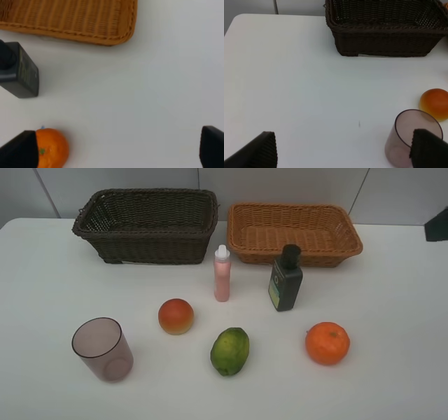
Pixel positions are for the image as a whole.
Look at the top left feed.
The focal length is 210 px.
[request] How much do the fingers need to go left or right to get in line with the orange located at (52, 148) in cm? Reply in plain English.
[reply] Taken left-right from the claw, the orange located at (52, 148) is located 9.3cm to the left.
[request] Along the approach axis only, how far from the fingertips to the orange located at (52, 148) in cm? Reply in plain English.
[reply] In the pointing direction, the distance still to close between the jaws and the orange located at (52, 148) is 16.1cm.
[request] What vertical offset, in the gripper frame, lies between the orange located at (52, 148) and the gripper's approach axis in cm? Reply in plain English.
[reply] The vertical component of the orange located at (52, 148)'s offset from the gripper axis, in the wrist image, is 13.6cm down.
